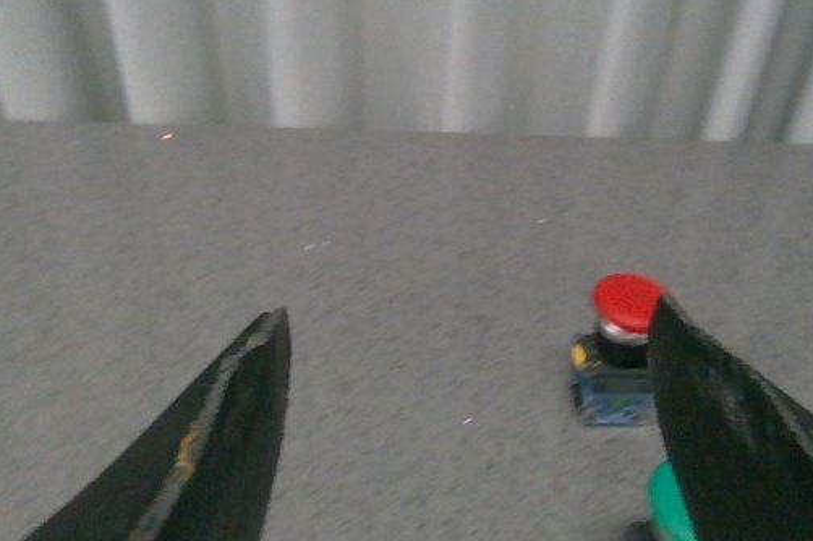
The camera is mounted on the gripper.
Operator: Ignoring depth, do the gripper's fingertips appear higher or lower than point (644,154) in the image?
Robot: Lower.
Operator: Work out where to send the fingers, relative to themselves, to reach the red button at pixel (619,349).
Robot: 9.2 cm right; 14.2 cm down; 14.1 cm forward.
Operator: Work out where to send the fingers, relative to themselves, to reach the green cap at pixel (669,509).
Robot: 7.8 cm right; 12.3 cm down; 4.9 cm forward.
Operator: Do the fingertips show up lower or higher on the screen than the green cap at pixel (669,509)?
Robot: Higher.
